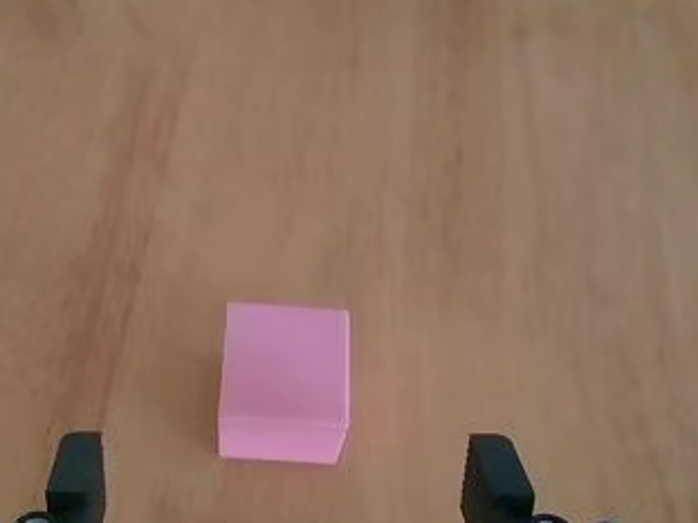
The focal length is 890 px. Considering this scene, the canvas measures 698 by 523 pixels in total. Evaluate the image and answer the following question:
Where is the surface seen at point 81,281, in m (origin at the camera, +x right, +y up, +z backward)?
(-0.077, -0.006, -0.250)

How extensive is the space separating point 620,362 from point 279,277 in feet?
0.317

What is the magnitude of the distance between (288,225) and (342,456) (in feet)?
0.235

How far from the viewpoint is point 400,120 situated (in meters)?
0.291

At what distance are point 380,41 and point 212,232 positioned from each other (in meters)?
0.096

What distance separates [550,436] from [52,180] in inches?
6.38

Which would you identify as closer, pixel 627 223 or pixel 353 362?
pixel 353 362

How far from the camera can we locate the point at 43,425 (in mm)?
227

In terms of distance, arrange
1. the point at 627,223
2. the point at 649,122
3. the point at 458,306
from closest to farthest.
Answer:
1. the point at 458,306
2. the point at 627,223
3. the point at 649,122

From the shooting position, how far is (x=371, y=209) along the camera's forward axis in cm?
27.3

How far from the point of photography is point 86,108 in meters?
0.281

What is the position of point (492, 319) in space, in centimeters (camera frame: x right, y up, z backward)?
(4.0, -1.6, -25.8)

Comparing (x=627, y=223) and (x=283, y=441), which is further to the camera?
(x=627, y=223)

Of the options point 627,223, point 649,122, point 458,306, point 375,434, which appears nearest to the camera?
point 375,434

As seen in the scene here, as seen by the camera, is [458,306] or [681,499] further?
[458,306]

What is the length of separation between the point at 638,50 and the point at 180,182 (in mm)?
165

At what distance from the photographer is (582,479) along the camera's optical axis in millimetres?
238

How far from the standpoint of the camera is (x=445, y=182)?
0.921ft

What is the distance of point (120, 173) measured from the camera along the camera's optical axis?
0.269 metres

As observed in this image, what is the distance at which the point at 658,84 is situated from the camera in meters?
0.310

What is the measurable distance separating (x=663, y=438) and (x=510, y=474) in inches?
3.81

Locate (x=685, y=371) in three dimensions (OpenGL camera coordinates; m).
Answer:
(0.091, -0.030, -0.257)

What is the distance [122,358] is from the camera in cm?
23.9
